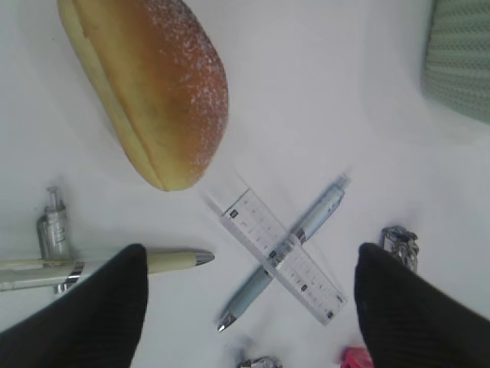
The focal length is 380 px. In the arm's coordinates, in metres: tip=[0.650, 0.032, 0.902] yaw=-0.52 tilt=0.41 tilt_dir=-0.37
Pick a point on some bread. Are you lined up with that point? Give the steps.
Bread: at (150, 60)
Going straight down, the gripper lands at: (185, 185)
Gap right in the picture ~ -0.016 m
Gap up in the picture ~ 0.062 m
Picture right, in the arm's axes = (cos(yaw), sin(yaw)) = (cos(-0.52), sin(-0.52)) = (0.868, -0.497)
Picture up, in the arm's axes = (-sin(yaw), cos(yaw)) = (0.497, 0.868)
Move = gap right * picture right + gap up * picture up = -0.016 * (0.868, -0.497) + 0.062 * (0.497, 0.868) = (0.017, 0.062) m
New position = tip + move = (0.650, 0.032) + (0.017, 0.062) = (0.667, 0.094) m
Distance to move = sqrt(0.017**2 + 0.062**2) = 0.064 m
Lined up (within 0.02 m)? 0.064 >= 0.02, so no
